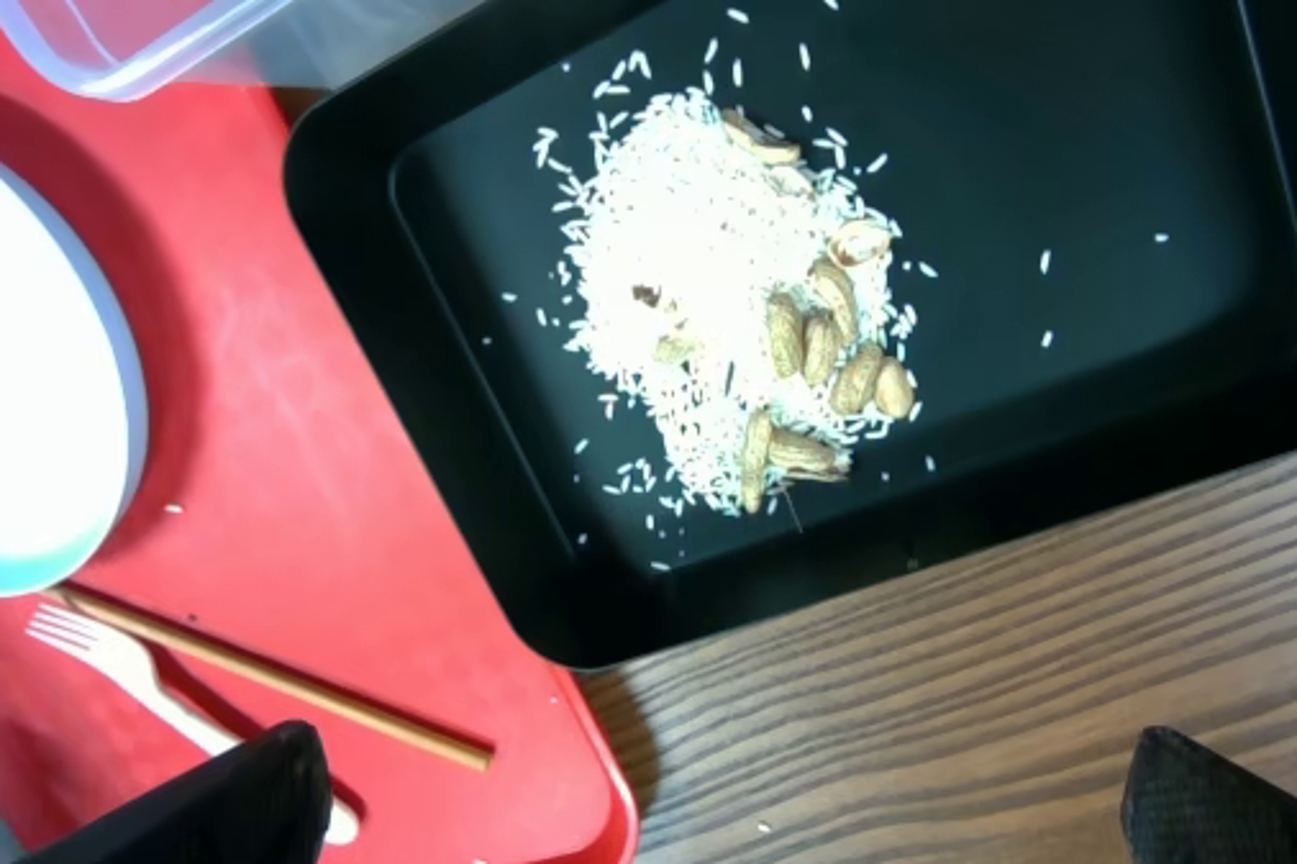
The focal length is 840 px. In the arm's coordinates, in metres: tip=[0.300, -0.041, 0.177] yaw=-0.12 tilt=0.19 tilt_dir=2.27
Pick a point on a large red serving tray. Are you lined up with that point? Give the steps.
Large red serving tray: at (308, 560)
Where the gripper would land: (806, 401)
Gap right in the image ≈ -0.192 m
Gap up in the image ≈ -0.072 m
Image right, in the arm's axes = (cos(yaw), sin(yaw)) = (cos(-0.12), sin(-0.12)) = (0.993, -0.120)
Image up, in the arm's axes = (-sin(yaw), cos(yaw)) = (0.120, 0.993)
Move = gap right × image right + gap up × image up = -0.192 × (0.993, -0.120) + (-0.072) × (0.120, 0.993) = (-0.199, -0.048) m
Target = tip + move = (0.300, -0.041) + (-0.199, -0.048) = (0.101, -0.089) m
Length of the move = √((-0.199)² + (-0.048)²) = 0.205 m
Lined up (within 0.02 m)? 0.205 ≥ 0.02, so no
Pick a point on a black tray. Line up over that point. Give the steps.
Black tray: at (1100, 124)
Where the gripper would land: (806, 401)
Gap right in the image ≈ 0.080 m
Gap up in the image ≈ 0.083 m
Image right, in the arm's axes = (cos(yaw), sin(yaw)) = (cos(-0.12), sin(-0.12)) = (0.993, -0.120)
Image up, in the arm's axes = (-sin(yaw), cos(yaw)) = (0.120, 0.993)
Move = gap right × image right + gap up × image up = 0.080 × (0.993, -0.120) + 0.083 × (0.120, 0.993) = (0.089, 0.073) m
Target = tip + move = (0.300, -0.041) + (0.089, 0.073) = (0.389, 0.032) m
Length of the move = √(0.089² + 0.073²) = 0.115 m
Lined up already (within 0.02 m)? 0.115 ≥ 0.02, so no
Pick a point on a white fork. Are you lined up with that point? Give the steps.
White fork: at (85, 639)
Where the gripper would land: (806, 401)
Gap right in the image ≈ -0.301 m
Gap up in the image ≈ -0.117 m
Image right, in the arm's axes = (cos(yaw), sin(yaw)) = (cos(-0.12), sin(-0.12)) = (0.993, -0.120)
Image up, in the arm's axes = (-sin(yaw), cos(yaw)) = (0.120, 0.993)
Move = gap right × image right + gap up × image up = -0.301 × (0.993, -0.120) + (-0.117) × (0.120, 0.993) = (-0.313, -0.080) m
Target = tip + move = (0.300, -0.041) + (-0.313, -0.080) = (-0.013, -0.121) m
Length of the move = √((-0.313)² + (-0.080)²) = 0.323 m
Lined up (within 0.02 m)? 0.323 ≥ 0.02, so no
